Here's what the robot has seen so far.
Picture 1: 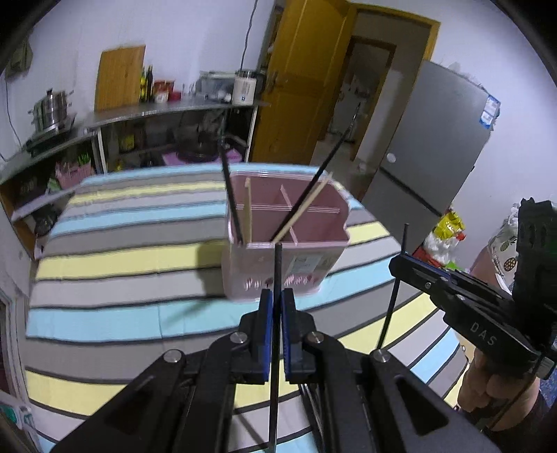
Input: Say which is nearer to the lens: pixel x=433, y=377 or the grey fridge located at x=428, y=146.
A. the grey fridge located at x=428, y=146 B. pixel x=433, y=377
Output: B.
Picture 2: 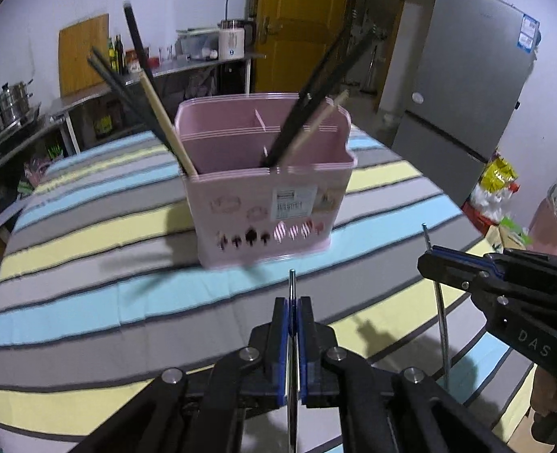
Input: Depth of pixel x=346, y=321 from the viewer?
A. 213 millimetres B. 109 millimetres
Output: A.
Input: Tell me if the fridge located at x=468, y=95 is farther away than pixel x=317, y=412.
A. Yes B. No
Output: A.
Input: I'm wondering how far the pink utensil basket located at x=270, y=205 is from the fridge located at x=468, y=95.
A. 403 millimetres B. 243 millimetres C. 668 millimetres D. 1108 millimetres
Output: D.
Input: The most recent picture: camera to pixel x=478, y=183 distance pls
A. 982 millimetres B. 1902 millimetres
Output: A.
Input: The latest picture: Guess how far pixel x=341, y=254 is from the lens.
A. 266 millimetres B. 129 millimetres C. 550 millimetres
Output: A.
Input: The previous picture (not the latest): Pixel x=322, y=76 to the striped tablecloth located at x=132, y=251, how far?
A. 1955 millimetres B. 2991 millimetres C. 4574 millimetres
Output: A.
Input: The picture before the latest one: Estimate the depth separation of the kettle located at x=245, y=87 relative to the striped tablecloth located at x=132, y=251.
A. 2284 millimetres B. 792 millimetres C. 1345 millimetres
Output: B.
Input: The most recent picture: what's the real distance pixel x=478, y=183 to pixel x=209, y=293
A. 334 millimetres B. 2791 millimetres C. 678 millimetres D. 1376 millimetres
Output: D.
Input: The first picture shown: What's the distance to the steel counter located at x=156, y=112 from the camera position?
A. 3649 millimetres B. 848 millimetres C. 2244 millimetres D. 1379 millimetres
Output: B.
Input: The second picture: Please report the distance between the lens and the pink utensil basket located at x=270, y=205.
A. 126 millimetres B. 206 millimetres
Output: B.
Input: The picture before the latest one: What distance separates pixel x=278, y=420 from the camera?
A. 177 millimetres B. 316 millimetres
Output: A.
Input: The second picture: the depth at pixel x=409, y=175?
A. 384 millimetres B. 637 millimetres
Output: A.
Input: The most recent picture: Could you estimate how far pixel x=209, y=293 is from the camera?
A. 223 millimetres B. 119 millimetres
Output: A.
